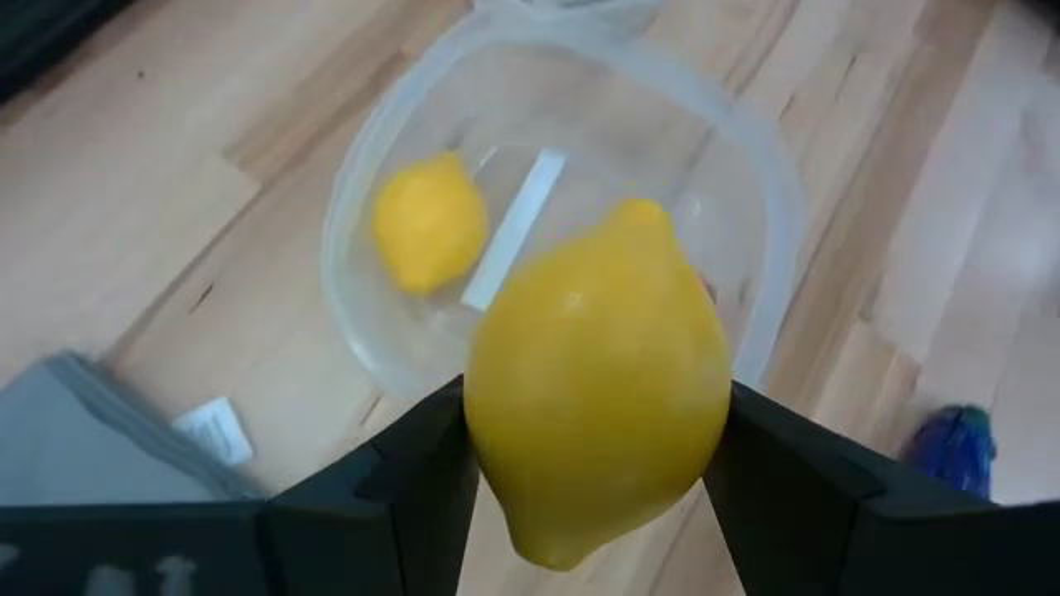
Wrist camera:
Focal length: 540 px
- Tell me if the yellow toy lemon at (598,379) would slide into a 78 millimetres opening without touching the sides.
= Yes.
